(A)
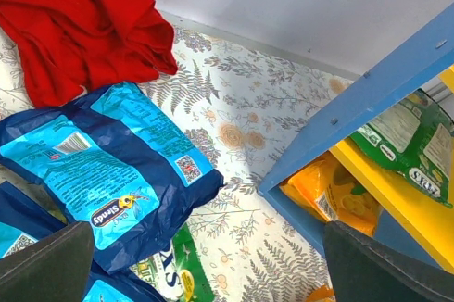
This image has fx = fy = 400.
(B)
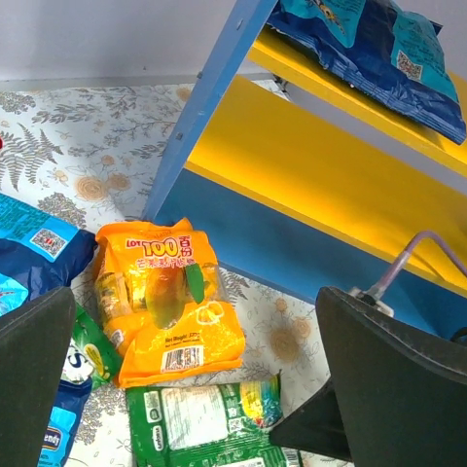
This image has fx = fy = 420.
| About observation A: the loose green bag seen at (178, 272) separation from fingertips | 28 cm |
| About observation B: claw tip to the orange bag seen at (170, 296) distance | 28 cm |
